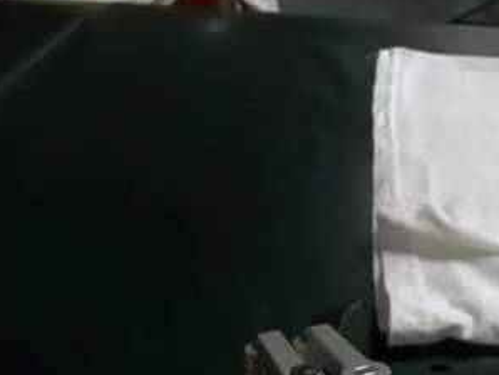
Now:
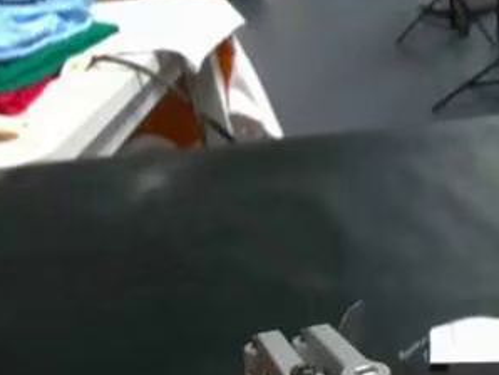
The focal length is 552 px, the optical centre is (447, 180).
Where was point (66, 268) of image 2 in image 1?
[167, 66]
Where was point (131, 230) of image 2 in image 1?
[206, 52]
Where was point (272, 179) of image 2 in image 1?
[301, 38]
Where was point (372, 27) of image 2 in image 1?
out of view
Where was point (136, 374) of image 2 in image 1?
[223, 121]
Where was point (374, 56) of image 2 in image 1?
out of view
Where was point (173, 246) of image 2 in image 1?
[237, 65]
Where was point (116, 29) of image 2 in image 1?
out of view
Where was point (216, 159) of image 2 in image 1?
[261, 20]
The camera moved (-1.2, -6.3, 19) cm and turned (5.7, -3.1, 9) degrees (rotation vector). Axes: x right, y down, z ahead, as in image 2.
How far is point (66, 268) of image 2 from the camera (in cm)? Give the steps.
In image 1: (167, 66)
Lens distortion: small
Corrected for the turn = (167, 66) rotated by (-5.7, 3.1, -9) degrees = (197, 165)
Parallax in x = 197 - 66 = 131 px
Pixels from centre = 197 - 447 = -250 px
Depth = (focal length * move right - pixels from centre * move ahead) / parallax = (552 * (-1.2) - (-250) * 19) / 131 = (-662.4 - (-4750)) / 131 = 4087.6 / 131 = 31.2 cm
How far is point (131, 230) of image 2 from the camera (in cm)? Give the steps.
In image 1: (206, 52)
Lens distortion: small
Corrected for the turn = (206, 52) rotated by (-5.7, 3.1, -9) degrees = (232, 146)
Parallax in x = 232 - 131 = 101 px
Pixels from centre = 232 - 447 = -215 px
Depth = (focal length * move right - pixels from centre * move ahead) / parallax = (552 * (-1.2) - (-215) * 19) / 101 = (-662.4 - (-4085)) / 101 = 3422.6 / 101 = 33.9 cm
